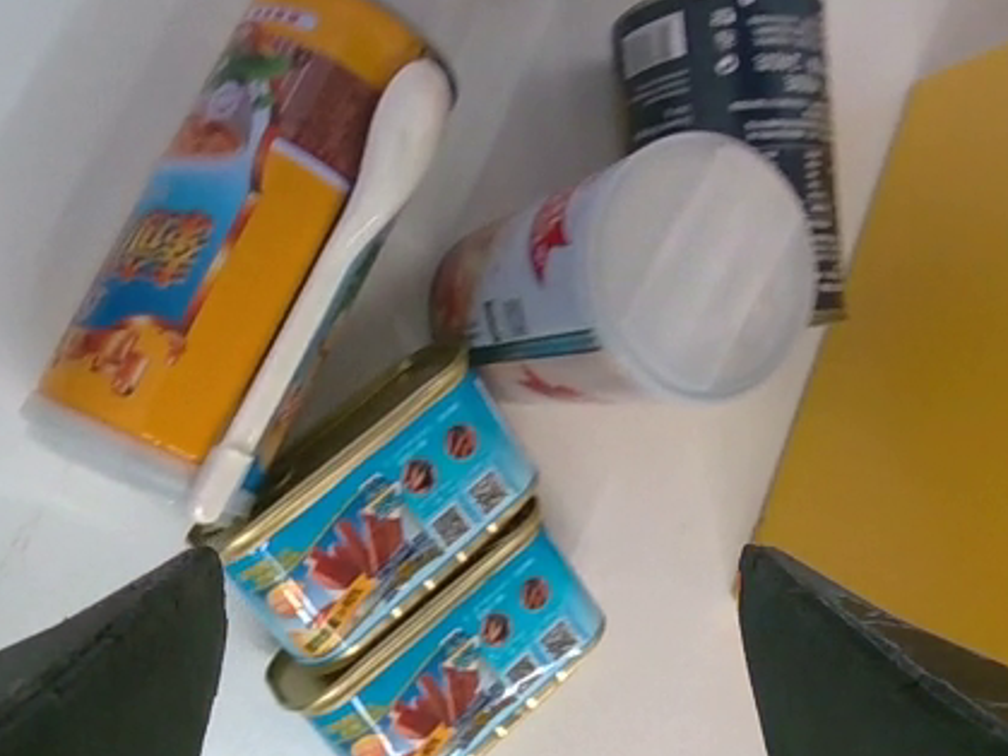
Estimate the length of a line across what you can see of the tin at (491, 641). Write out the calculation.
True size ~ 9.0 cm
Edge pixels: (331, 743), (581, 585)
Size in the image = sqrt((581 - 331)**2 + (743 - 585)**2) = 296 px
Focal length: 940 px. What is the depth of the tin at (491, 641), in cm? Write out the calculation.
Depth = focal length * true size / size in the image = 940 * 9.0 / 296 = 28.6 cm
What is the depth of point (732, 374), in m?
0.233
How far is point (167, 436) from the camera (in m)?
0.232
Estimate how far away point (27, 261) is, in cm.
27.8
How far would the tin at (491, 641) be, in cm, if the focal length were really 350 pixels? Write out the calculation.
Depth = focal length * true size / size in the image = 350 * 9.0 / 296 = 10.6 cm
